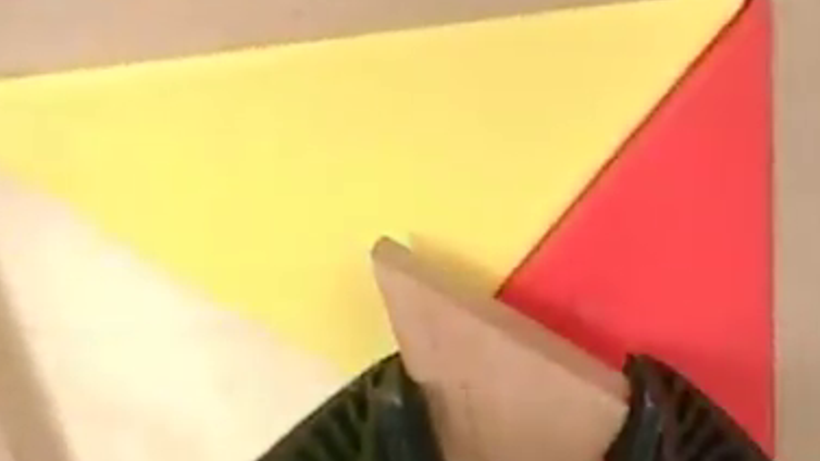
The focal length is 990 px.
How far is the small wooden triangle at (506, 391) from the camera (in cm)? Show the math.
Physical span ≈ 2.3 cm
Edge pixels: (434, 416), (597, 361)
Span in the image = sqrt((597 - 434)^2 + (416 - 361)^2) = 172 px
Distance from the camera = focal length * physical span / span in the image = 990 * 2.3 / 172 = 13.2 cm
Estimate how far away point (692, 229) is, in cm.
13.3
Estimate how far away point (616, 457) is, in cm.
12.1
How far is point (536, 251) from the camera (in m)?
0.132
